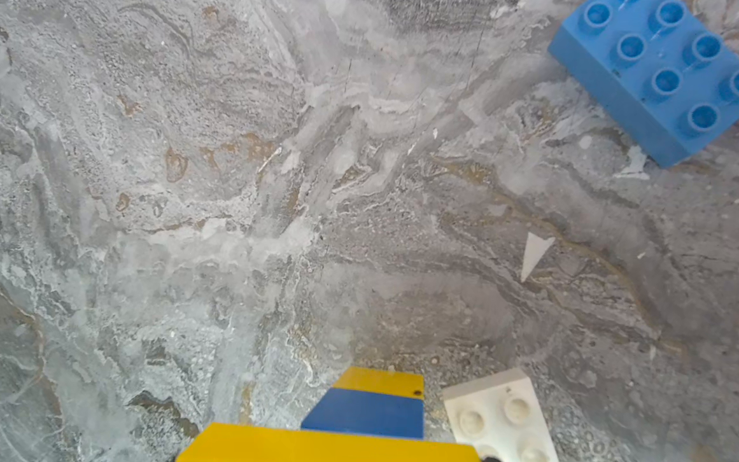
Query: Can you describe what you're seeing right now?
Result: I see a grey marbled surface with a few toy bricks and a small pale triangular scrap on it, and yellow and blue parts, probably my gripper, at the bottom edge.
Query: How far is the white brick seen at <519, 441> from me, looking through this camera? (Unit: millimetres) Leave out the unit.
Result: 155
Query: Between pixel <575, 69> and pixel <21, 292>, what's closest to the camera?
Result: pixel <575, 69>
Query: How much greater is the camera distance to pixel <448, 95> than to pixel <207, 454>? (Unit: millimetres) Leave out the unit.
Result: 109
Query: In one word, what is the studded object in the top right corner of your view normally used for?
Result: Building
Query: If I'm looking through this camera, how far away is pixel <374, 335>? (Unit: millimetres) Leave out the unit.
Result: 185
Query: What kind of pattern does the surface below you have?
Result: Swirling, marble-like veins
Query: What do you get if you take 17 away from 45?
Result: 28
